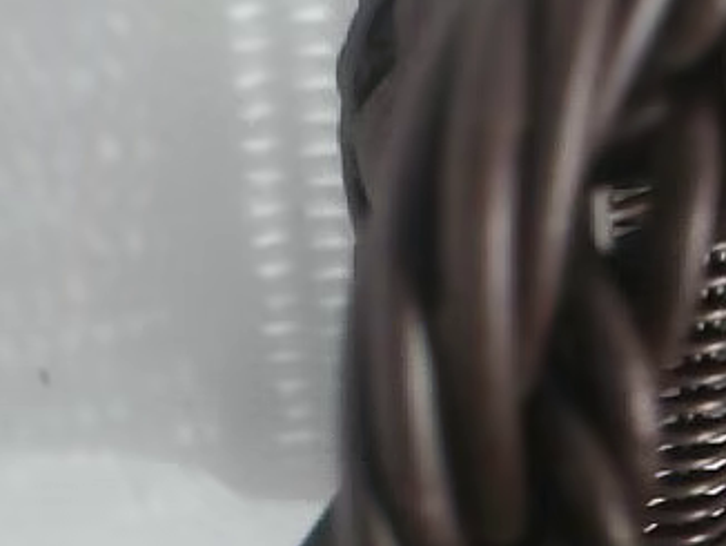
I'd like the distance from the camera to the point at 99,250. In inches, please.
8

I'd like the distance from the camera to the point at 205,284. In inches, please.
8

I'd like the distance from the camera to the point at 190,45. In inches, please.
7

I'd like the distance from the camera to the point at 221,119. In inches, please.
7

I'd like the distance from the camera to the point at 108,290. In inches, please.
8

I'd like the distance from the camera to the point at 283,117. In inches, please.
8

